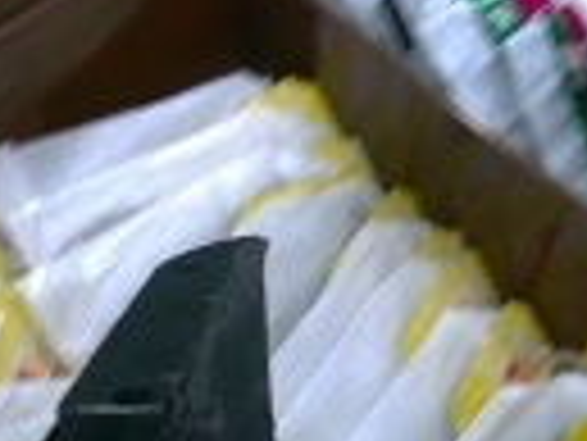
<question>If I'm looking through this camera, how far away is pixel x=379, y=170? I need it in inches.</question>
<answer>7.1 inches</answer>
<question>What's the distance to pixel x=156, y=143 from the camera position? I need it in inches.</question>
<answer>6.9 inches</answer>
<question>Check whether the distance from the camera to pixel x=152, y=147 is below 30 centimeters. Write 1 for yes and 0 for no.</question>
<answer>1</answer>
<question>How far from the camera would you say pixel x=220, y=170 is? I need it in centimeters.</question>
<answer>17.2 centimeters</answer>
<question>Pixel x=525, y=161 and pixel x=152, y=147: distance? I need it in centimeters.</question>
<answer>6.4 centimeters</answer>
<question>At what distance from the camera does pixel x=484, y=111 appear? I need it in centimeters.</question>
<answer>15.7 centimeters</answer>
